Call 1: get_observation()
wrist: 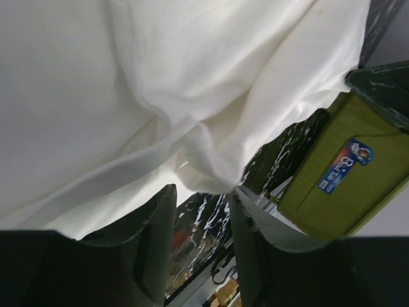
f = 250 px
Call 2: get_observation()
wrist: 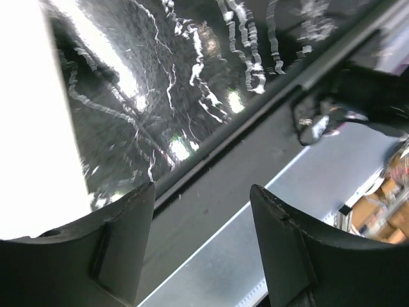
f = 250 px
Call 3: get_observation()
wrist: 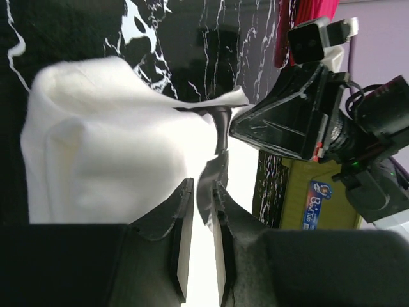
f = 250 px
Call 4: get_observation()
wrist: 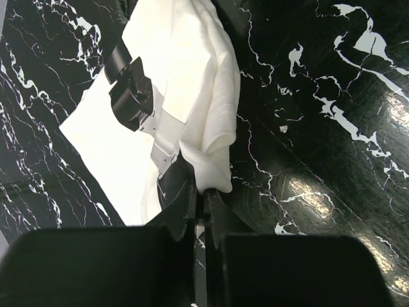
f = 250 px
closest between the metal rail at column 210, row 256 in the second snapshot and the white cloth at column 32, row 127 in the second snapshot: The white cloth
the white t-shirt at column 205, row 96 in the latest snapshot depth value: 14.9 cm
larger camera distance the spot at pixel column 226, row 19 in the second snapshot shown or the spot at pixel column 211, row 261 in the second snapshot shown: The spot at pixel column 211, row 261 in the second snapshot shown
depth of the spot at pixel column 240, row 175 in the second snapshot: 36.2 cm
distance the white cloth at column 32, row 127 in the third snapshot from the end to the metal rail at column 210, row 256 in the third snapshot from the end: 34.0 cm
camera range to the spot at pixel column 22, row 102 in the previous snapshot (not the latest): 9.6 cm
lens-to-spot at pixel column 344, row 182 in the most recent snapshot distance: 18.6 cm
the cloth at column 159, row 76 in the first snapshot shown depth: 10.2 cm
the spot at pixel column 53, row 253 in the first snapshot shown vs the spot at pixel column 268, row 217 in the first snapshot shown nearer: The spot at pixel column 53, row 253 in the first snapshot shown
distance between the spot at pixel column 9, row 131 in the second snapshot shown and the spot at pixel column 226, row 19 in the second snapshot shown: 20.4 cm
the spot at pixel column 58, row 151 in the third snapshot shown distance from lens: 10.0 cm
